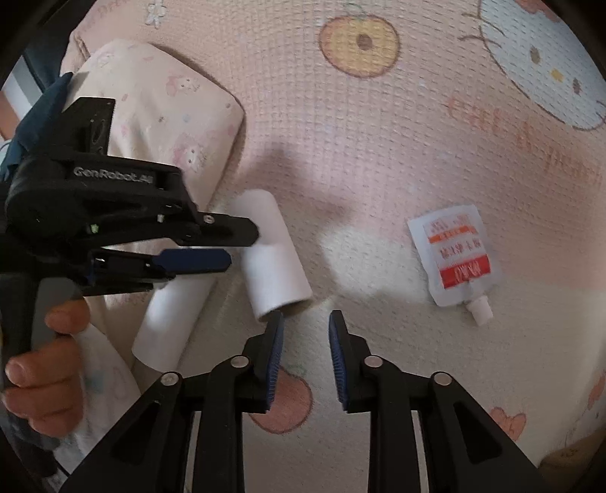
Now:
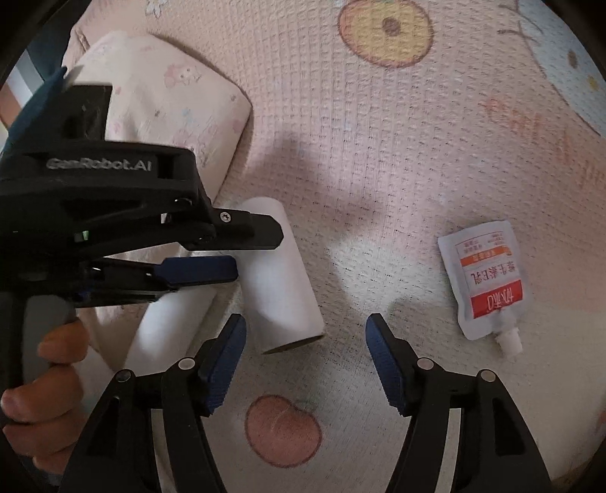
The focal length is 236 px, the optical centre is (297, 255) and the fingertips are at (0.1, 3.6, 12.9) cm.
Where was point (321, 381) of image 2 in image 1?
[309, 347]
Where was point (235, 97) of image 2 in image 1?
[229, 105]
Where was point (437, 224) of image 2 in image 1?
[407, 209]
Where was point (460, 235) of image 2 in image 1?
[428, 217]
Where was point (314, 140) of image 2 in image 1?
[299, 142]
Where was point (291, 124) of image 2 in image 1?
[279, 128]
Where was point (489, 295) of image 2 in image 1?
[457, 268]
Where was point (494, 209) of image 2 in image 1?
[460, 194]
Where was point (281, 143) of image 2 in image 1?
[271, 145]
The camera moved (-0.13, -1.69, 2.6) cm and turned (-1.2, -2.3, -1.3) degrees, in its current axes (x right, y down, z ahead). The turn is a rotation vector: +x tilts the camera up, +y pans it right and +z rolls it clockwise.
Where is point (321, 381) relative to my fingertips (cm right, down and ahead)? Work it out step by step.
Match in image 1: (309, 347)
Lens distortion: too large to triangulate
Estimated depth ≈ 12.7 cm
Right of the camera ≈ 1.4 cm
Down from the camera ≈ 7.5 cm
Offset = (right, down, depth) - fingertips = (1.4, 7.5, 12.7) - (0.1, 3.6, 12.9) = (1.3, 3.9, -0.2) cm
If I closed now, would that point be between the fingertips? no
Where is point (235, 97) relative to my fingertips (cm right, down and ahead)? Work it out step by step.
Match in image 1: (229, 105)
Lens distortion: too large to triangulate
Estimated depth ≈ 18.9 cm
Right of the camera ≈ -6.2 cm
Down from the camera ≈ -15.7 cm
Offset = (right, down, depth) - fingertips = (-6.2, -15.7, 18.9) - (0.1, 3.6, 12.9) = (-6.3, -19.3, 6.0) cm
If I closed now, would that point be between the fingertips? no
